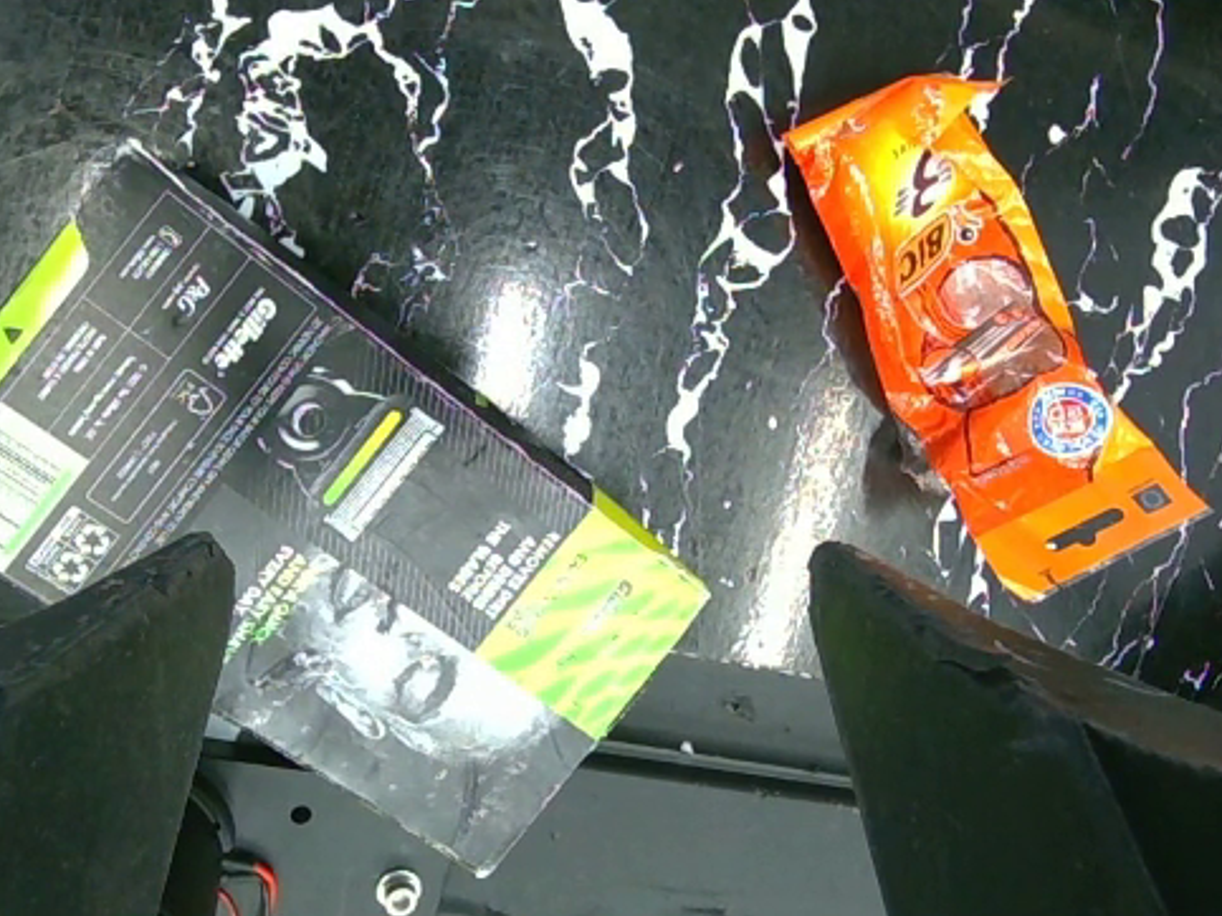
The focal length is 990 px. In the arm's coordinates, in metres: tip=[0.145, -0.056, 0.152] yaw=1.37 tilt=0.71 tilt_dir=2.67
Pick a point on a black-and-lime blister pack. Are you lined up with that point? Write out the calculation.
Black-and-lime blister pack: pixel (454, 616)
Going straight down, the gripper lands at: (444, 445)
Offset right in the picture ~ 0.002 m
Offset up in the picture ~ -0.045 m
Picture right, in the arm's axes = (cos(yaw), sin(yaw)) = (cos(1.37), sin(1.37)) = (0.199, 0.980)
Picture up, in the arm's axes = (-sin(yaw), cos(yaw)) = (-0.980, 0.199)
Move = offset right * picture right + offset up * picture up = 0.002 * (0.199, 0.980) + (-0.045) * (-0.980, 0.199) = (0.044, -0.007) m
New position = tip + move = (0.145, -0.056) + (0.044, -0.007) = (0.189, -0.063) m
Distance to move = sqrt(0.044**2 + (-0.007)**2) = 0.045 m
Lined up (within 0.02 m)? 0.045 >= 0.02, so no
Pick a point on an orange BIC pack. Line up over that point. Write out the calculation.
Orange BIC pack: pixel (1056, 479)
Going straight down, the gripper lands at: (444, 445)
Offset right in the picture ~ 0.197 m
Offset up in the picture ~ -0.022 m
Picture right, in the arm's axes = (cos(yaw), sin(yaw)) = (cos(1.37), sin(1.37)) = (0.199, 0.980)
Picture up, in the arm's axes = (-sin(yaw), cos(yaw)) = (-0.980, 0.199)
Move = offset right * picture right + offset up * picture up = 0.197 * (0.199, 0.980) + (-0.022) * (-0.980, 0.199) = (0.061, 0.189) m
New position = tip + move = (0.145, -0.056) + (0.061, 0.189) = (0.206, 0.133) m
Distance to move = sqrt(0.061**2 + 0.189**2) = 0.199 m
Lined up to begin with (within 0.02 m)? 0.199 >= 0.02, so no
